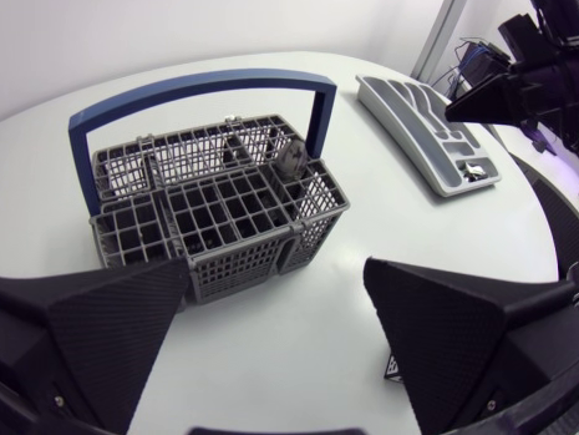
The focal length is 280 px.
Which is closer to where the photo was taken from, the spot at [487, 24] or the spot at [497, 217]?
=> the spot at [497, 217]
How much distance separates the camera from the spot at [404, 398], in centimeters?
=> roughly 27 cm
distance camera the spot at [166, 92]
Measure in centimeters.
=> roughly 15 cm
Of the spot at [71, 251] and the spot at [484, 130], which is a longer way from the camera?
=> the spot at [484, 130]
